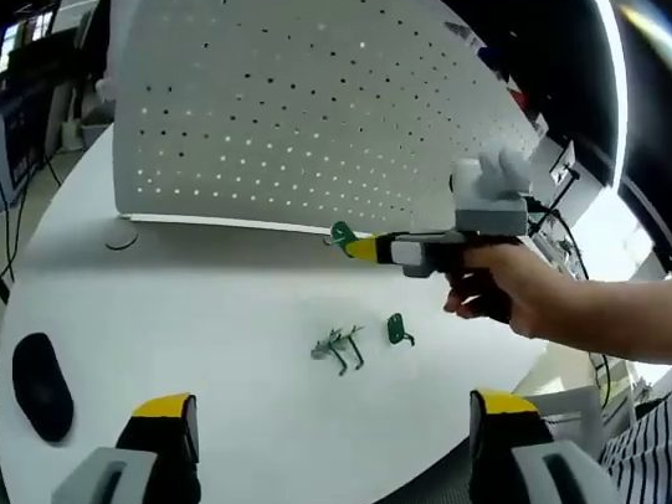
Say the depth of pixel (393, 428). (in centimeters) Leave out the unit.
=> 23.2
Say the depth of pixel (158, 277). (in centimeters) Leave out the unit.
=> 24.3
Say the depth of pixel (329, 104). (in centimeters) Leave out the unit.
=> 27.4
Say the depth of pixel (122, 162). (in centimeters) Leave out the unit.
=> 21.7
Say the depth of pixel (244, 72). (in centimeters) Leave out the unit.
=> 21.2
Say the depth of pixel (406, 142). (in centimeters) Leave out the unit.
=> 34.9
